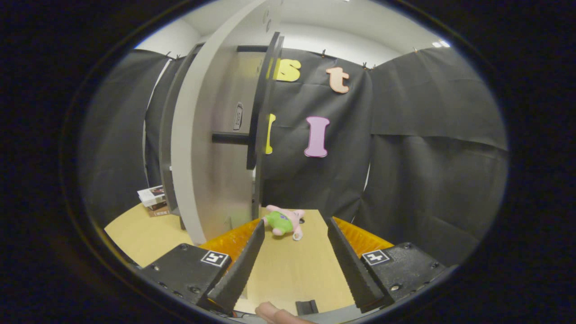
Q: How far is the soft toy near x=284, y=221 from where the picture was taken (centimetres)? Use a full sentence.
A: In camera coordinates, the soft toy near x=284, y=221 has a depth of 63.2 cm.
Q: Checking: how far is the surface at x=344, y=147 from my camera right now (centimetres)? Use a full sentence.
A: The distance between the lens and the surface at x=344, y=147 is 101.6 cm.
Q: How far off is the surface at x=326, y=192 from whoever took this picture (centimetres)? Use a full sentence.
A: The estimated depth of the surface at x=326, y=192 from the camera is 109.8 cm.
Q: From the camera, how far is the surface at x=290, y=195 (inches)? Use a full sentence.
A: The distance between the lens and the surface at x=290, y=195 is 43.0 in.
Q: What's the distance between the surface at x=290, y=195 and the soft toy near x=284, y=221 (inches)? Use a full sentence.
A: Between the surface at x=290, y=195 and the soft toy near x=284, y=221, the distance is 18.2 in.
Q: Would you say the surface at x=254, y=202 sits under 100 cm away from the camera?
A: yes
